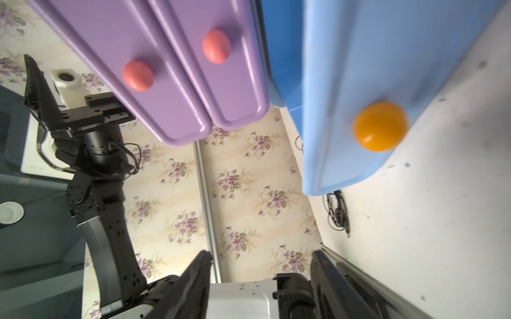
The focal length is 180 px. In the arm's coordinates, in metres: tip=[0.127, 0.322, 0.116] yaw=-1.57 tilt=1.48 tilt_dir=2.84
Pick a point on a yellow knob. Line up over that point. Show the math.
Yellow knob: at (380, 124)
Spot straight below the gripper: (484, 191)
Offset right in the picture ≈ -0.046 m
Offset up in the picture ≈ -0.001 m
Picture right, in the arm's axes = (cos(yaw), sin(yaw)) = (cos(-1.57), sin(-1.57)) = (0.001, -1.000)
Picture up, in the arm's axes = (-sin(yaw), cos(yaw)) = (1.000, 0.001)
Move = offset right × picture right + offset up × picture up = -0.046 × (0.001, -1.000) + (-0.001) × (1.000, 0.001) = (-0.001, 0.046) m
Goal = tip + move = (0.127, 0.322) + (-0.001, 0.046) = (0.126, 0.368) m
Length of the move = √((-0.001)² + 0.046²) = 0.046 m
Lined up before moving (within 0.02 m)? 0.046 ≥ 0.02, so no
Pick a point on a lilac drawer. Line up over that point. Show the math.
Lilac drawer: at (112, 31)
Spot straight below the gripper: (484, 191)
Offset right in the picture ≈ -0.160 m
Offset up in the picture ≈ -0.058 m (measured parallel to the ground, though from here the point appears above the landing spot)
Picture right, in the arm's axes = (cos(yaw), sin(yaw)) = (cos(-1.57), sin(-1.57)) = (0.001, -1.000)
Picture up, in the arm's axes = (-sin(yaw), cos(yaw)) = (1.000, 0.001)
Move = offset right × picture right + offset up × picture up = -0.160 × (0.001, -1.000) + (-0.058) × (1.000, 0.001) = (-0.058, 0.160) m
Goal = tip + move = (0.127, 0.322) + (-0.058, 0.160) = (0.069, 0.482) m
Length of the move = √((-0.058)² + 0.160²) = 0.170 m
Lined up before moving (within 0.02 m)? 0.170 ≥ 0.02, so no
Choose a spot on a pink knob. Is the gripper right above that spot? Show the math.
Pink knob: at (137, 72)
Spot straight below the gripper: (484, 191)
Offset right in the picture ≈ -0.135 m
Offset up in the picture ≈ -0.071 m (measured parallel to the ground, though from here the point appears above the landing spot)
Picture right, in the arm's axes = (cos(yaw), sin(yaw)) = (cos(-1.57), sin(-1.57)) = (0.001, -1.000)
Picture up, in the arm's axes = (-sin(yaw), cos(yaw)) = (1.000, 0.001)
Move = offset right × picture right + offset up × picture up = -0.135 × (0.001, -1.000) + (-0.071) × (1.000, 0.001) = (-0.071, 0.135) m
Goal = tip + move = (0.127, 0.322) + (-0.071, 0.135) = (0.056, 0.457) m
Length of the move = √((-0.071)² + 0.135²) = 0.153 m
Lined up (within 0.02 m)? 0.153 ≥ 0.02, so no
